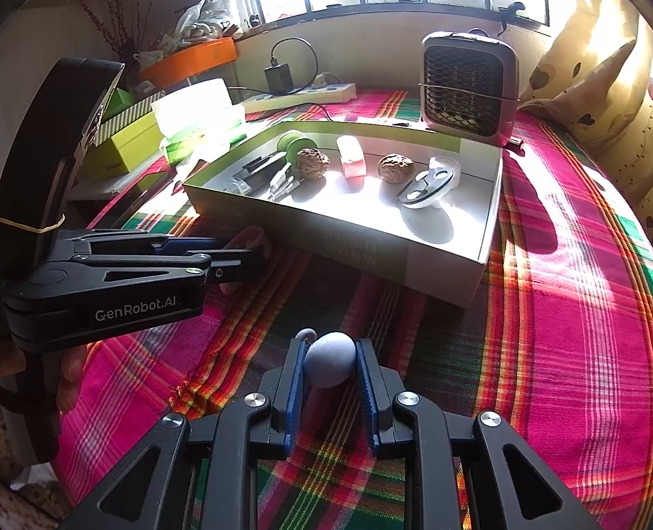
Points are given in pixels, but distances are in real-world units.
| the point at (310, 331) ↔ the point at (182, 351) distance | 3in |
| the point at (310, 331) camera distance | 5in |
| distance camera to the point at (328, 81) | 19in |
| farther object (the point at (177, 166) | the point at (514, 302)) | the point at (177, 166) |
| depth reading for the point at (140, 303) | 3in |
